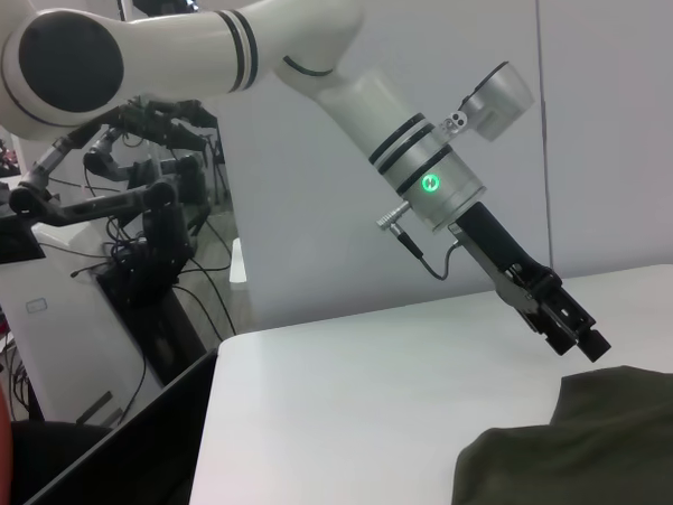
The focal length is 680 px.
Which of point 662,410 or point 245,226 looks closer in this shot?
point 662,410

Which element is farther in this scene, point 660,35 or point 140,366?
point 140,366

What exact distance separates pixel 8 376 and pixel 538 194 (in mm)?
1749

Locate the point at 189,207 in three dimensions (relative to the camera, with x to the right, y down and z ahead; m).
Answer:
(-0.426, -0.130, 1.973)

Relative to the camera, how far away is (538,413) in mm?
568

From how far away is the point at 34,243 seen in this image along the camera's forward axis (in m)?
1.607

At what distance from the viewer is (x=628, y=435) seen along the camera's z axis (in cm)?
51.6

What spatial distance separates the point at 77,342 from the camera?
5.590 ft

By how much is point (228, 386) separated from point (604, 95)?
544 millimetres

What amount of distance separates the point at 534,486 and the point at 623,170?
0.488 meters

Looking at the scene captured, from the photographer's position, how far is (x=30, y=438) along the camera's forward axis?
3.401 feet

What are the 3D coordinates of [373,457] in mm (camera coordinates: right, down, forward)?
(29, 163, 542)

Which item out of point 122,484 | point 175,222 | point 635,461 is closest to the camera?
point 635,461

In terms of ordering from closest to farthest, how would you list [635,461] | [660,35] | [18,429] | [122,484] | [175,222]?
[635,461] → [122,484] → [660,35] → [18,429] → [175,222]

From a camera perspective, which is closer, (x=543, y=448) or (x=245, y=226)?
(x=543, y=448)

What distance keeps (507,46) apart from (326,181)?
0.258 m

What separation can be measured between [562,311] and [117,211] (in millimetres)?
1104

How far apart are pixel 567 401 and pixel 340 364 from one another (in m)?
0.237

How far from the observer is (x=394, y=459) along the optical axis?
0.536 metres

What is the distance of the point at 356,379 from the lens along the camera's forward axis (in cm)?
67.9

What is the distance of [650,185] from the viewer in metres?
0.842

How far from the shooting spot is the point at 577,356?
2.154 ft

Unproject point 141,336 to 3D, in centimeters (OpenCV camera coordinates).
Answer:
(-48.5, 20.9, 170.0)
